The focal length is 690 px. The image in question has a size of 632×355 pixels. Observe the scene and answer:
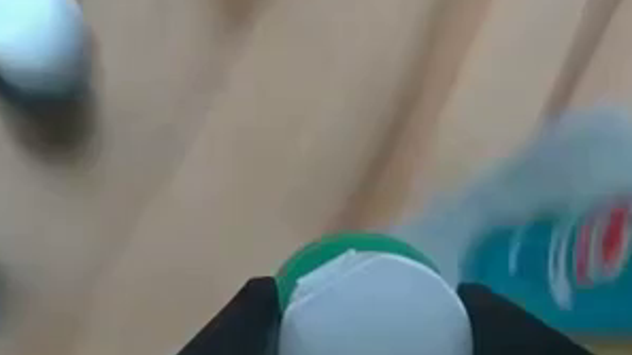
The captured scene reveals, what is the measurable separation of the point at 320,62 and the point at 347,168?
1.85 inches

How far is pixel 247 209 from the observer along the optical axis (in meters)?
0.28

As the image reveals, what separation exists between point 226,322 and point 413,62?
0.790 feet

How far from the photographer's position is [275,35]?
29.6 cm

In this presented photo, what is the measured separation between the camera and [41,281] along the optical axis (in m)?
0.25

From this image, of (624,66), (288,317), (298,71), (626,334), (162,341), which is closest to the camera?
(288,317)

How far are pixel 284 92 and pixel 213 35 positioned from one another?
37 millimetres

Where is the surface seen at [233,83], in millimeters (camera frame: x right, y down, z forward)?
(-34, -38, 287)

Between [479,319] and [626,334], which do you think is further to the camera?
[626,334]

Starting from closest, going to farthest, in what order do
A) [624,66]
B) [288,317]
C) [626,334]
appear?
1. [288,317]
2. [626,334]
3. [624,66]

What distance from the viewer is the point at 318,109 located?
0.966 feet

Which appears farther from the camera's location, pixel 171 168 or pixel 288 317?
pixel 171 168

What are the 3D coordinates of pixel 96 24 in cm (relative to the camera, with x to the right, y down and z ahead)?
(-8.6, -6.0, 27.6)

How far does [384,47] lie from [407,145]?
44 mm

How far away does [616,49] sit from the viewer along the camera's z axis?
34.2 centimetres

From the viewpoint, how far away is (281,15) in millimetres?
298

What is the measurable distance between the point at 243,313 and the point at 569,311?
156 mm

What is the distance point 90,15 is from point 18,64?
98 millimetres

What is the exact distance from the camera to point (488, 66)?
32.1cm

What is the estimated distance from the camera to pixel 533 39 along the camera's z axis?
1.083ft

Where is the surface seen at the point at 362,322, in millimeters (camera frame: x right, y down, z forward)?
(6, 19, 90)

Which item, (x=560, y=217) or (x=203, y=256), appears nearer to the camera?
(x=560, y=217)

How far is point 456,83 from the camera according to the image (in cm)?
31.5
